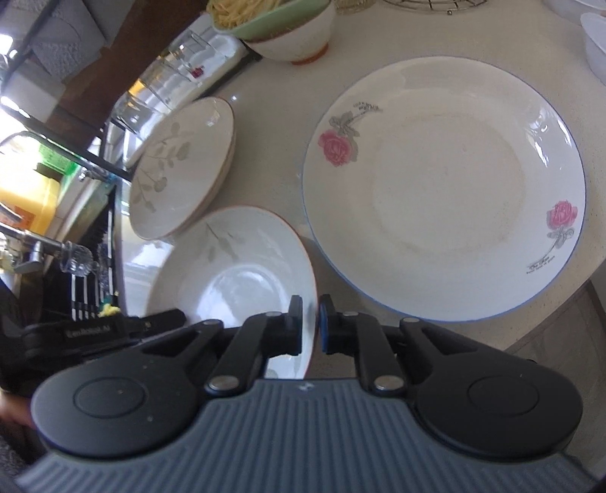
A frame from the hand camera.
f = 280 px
Q: Is the spot at pixel (281, 193) less than 40 centimetres from the camera?
(1) Yes
(2) No
A: (1) Yes
Q: how far apart the spot at pixel (111, 241) and the spot at pixel (524, 292)
(1) 105.5 centimetres
(2) 54.7 centimetres
A: (2) 54.7 centimetres
Q: depth check: the spot at pixel (524, 292) vs the spot at pixel (178, 288), which is farther
(1) the spot at pixel (178, 288)
(2) the spot at pixel (524, 292)
A: (1) the spot at pixel (178, 288)
